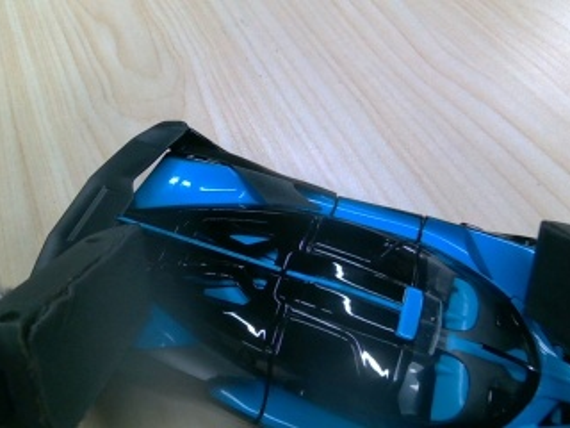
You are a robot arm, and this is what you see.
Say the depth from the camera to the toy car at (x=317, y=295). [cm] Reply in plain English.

Approximately 8.7 centimeters.

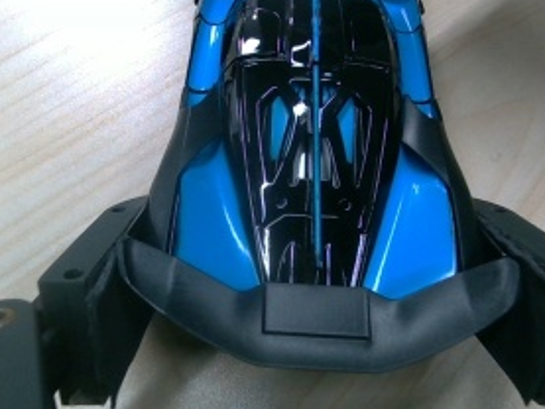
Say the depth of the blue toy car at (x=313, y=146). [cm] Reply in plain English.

Approximately 7.9 centimeters.

